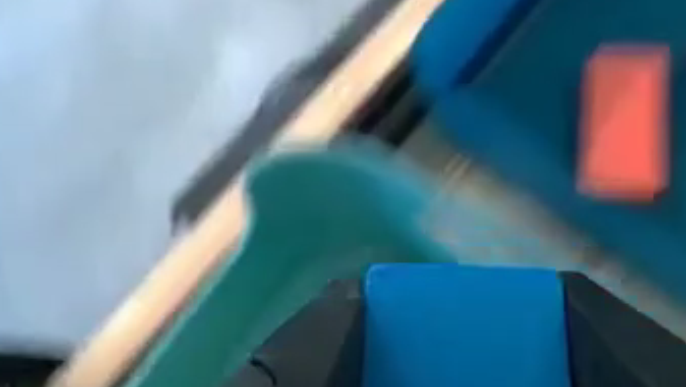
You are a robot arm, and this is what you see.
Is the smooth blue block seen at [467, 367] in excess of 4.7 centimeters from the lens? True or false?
True.
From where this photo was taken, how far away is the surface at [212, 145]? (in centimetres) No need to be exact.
125 centimeters.
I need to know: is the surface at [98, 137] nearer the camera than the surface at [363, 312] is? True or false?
False.
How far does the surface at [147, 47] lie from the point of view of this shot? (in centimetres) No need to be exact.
134 centimeters.
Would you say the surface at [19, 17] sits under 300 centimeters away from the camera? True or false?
True.
